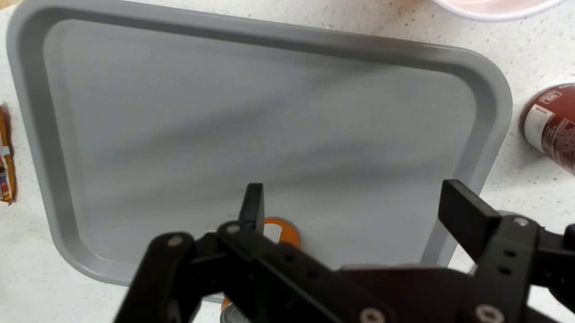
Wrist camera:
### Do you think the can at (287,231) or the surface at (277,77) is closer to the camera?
The surface at (277,77), by the look of it.

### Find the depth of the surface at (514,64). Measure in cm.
Close to 25.3 cm.

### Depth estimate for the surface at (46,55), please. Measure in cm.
Its depth is about 28.7 cm.

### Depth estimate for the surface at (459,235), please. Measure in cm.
The camera is 14.1 cm from the surface at (459,235).

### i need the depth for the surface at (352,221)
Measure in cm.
32.7 cm from the camera.

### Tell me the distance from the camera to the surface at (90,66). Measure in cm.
The camera is 28.8 cm from the surface at (90,66).

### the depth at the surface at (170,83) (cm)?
Around 28.7 cm.

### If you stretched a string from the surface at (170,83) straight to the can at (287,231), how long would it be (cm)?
~17.4 cm

